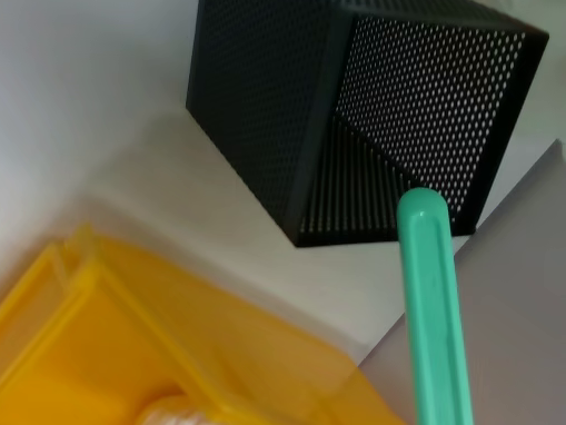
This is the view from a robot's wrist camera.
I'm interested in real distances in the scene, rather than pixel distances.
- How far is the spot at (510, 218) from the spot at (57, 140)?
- 26.2 cm
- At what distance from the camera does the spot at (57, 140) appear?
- 26.6 cm
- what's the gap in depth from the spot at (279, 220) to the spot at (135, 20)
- 4.8 cm
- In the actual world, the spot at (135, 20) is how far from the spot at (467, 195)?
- 13.8 cm
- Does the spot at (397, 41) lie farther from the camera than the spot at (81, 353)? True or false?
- false
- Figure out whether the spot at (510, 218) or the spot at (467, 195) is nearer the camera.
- the spot at (467, 195)
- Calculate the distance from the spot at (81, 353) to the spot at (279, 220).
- 16.4 cm
